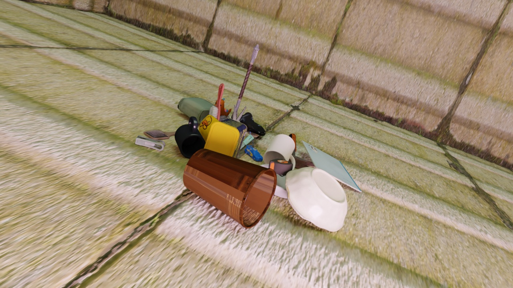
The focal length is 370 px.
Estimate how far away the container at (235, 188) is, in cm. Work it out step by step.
Edge pixels: (183, 174), (271, 201)
Actual size across the line of sight ≈ 19.8 cm
Size in the image = √((271 − 183)² + (201 − 174)²) = 92 px
Distance = focal length × actual size ÷ size in the image = 370 × 19.8 ÷ 92 = 79.6 cm
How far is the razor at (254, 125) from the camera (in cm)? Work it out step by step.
Edge pixels: (244, 113), (263, 136)
Actual size across the line of sight ≈ 11.2 cm
Size in the image = √((263 − 244)² + (136 − 113)²) = 30 px
Distance = focal length × actual size ÷ size in the image = 370 × 11.2 ÷ 30 = 138.1 cm
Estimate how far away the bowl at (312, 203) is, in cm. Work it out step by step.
Edge pixels: (317, 168), (317, 227)
Actual size across the line of sight ≈ 14.6 cm
Size in the image = 227 − 168 = 59 px
Distance = focal length × actual size ÷ size in the image = 370 × 14.6 ÷ 59 = 91.6 cm
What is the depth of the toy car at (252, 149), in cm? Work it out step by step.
Edge pixels: (250, 134), (254, 160)
Actual size across the line of sight ≈ 8.5 cm
Size in the image = √((254 − 250)² + (160 − 134)²) = 26 px
Distance = focal length × actual size ÷ size in the image = 370 × 8.5 ÷ 26 = 121.0 cm
